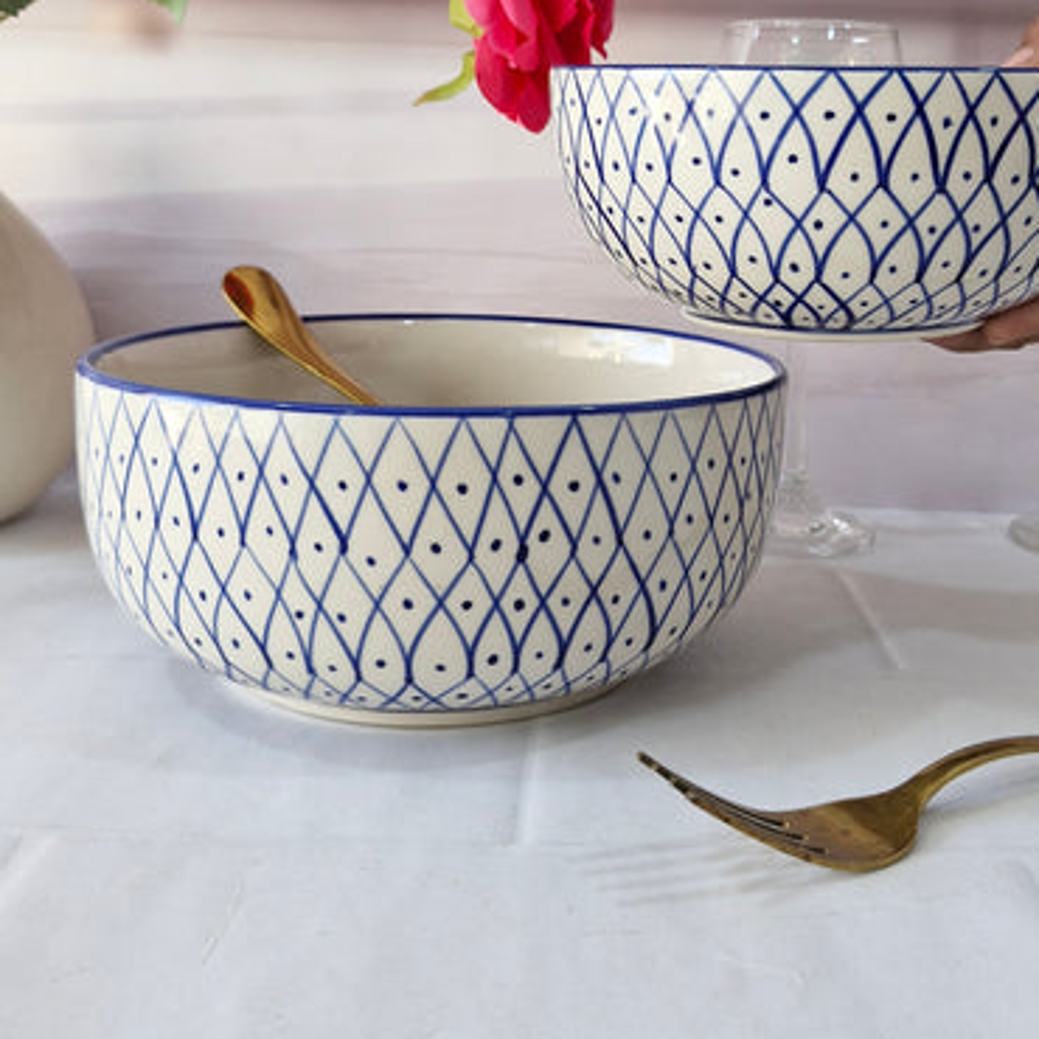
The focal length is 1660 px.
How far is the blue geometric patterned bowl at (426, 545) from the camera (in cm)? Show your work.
Opposite edges: (79, 501), (773, 501)
Real size across the line of sight ≈ 22.0 cm
Size in pixels = 773 - 79 = 694 px
Depth = focal length * real size / size in pixels = 1660 * 22.0 / 694 = 52.6 cm
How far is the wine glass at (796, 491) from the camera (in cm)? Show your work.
Opposite edges: (810, 19), (810, 554)
Real size across the line of sight ≈ 27.6 cm
Size in pixels = 554 - 19 = 535 px
Depth = focal length * real size / size in pixels = 1660 * 27.6 / 535 = 85.6 cm
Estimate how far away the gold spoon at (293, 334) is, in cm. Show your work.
Opposite edges: (236, 266), (353, 403)
Real size across the line of sight ≈ 7.5 cm
Size in pixels = sqrt((353 - 236)^2 + (403 - 266)^2) = 180 px
Depth = focal length * real size / size in pixels = 1660 * 7.5 / 180 = 69.2 cm
